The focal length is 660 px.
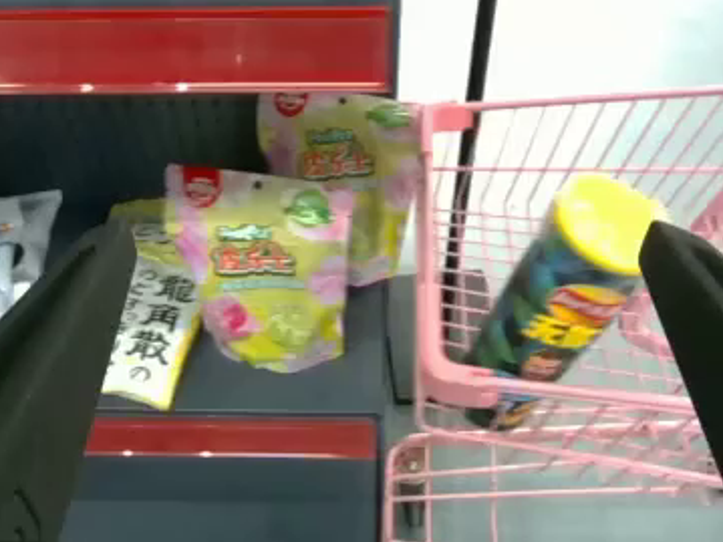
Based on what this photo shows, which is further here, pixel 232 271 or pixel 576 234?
pixel 232 271

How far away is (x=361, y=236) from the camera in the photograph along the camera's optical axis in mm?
715

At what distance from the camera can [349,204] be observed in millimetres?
559

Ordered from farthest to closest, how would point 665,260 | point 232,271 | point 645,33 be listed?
1. point 645,33
2. point 232,271
3. point 665,260

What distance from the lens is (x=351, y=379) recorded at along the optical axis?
66.1cm

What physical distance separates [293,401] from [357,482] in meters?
0.412

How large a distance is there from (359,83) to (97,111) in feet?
1.616

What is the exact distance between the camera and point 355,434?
644mm

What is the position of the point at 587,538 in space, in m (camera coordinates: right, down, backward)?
(0.357, 0.427, -1.076)

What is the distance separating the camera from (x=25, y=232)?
0.741m

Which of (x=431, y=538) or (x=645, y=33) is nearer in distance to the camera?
(x=431, y=538)

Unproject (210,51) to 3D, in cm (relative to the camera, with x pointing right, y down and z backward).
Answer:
(-7.6, -10.9, -32.6)

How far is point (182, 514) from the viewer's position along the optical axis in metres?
0.978

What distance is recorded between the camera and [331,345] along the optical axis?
2.176ft

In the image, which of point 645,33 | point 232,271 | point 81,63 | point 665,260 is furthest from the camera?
point 645,33

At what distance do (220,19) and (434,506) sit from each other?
927 mm

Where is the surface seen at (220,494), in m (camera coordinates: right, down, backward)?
(-0.214, 0.337, -0.995)

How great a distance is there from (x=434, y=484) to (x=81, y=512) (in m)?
0.546

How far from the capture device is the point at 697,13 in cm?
237.7

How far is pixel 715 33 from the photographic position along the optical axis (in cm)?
228.9

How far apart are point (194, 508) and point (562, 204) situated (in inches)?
31.42

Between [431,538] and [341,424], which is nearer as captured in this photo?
[341,424]

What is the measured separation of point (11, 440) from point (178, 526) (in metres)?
0.985
